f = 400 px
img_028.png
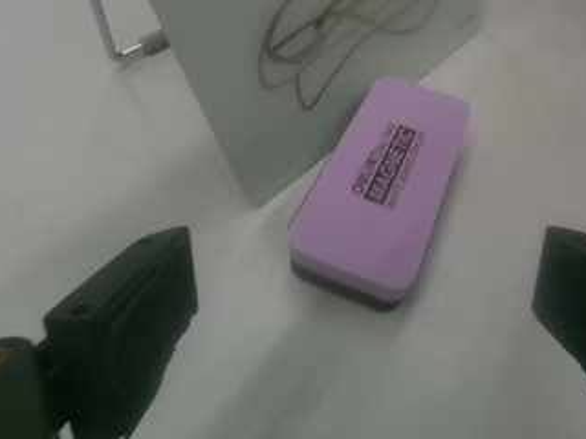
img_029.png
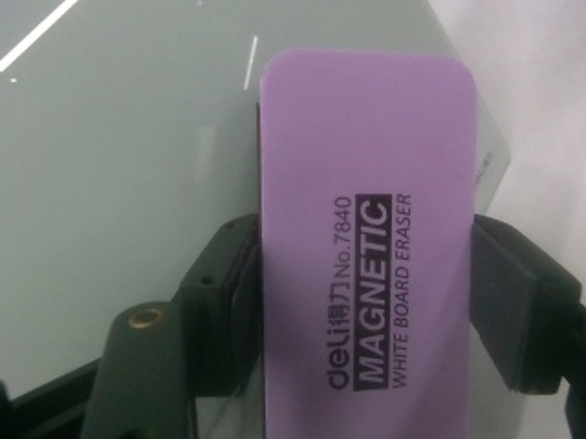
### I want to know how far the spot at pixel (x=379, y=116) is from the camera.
8.2 centimeters.

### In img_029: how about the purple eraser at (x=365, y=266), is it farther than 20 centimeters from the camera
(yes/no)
No.

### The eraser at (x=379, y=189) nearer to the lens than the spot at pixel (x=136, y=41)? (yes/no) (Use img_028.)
Yes.

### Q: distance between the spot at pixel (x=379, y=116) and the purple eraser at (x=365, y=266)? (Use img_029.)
3.2 centimeters.

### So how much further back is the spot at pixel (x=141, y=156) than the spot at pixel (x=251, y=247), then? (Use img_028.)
2.9 centimeters.

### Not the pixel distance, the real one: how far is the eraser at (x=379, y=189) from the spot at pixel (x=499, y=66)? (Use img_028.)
15.5 centimeters.

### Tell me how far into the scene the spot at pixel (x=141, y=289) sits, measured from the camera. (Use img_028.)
7.2 centimeters.

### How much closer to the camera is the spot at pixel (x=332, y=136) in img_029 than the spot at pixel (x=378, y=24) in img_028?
11.7 centimeters.

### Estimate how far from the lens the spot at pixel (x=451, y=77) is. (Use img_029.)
8.2 centimeters.

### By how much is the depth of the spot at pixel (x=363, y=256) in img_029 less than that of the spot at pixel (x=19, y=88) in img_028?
15.4 centimeters.

